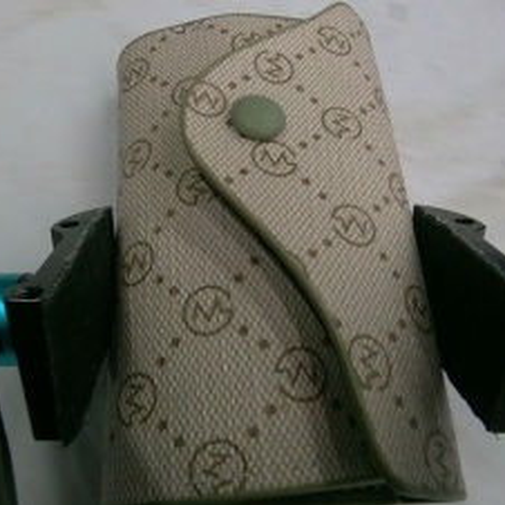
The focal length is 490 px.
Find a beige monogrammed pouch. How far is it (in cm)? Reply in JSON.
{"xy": [280, 412], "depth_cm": 7.0}
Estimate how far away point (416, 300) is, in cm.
8.1
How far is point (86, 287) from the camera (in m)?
0.08
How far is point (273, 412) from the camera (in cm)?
7.0
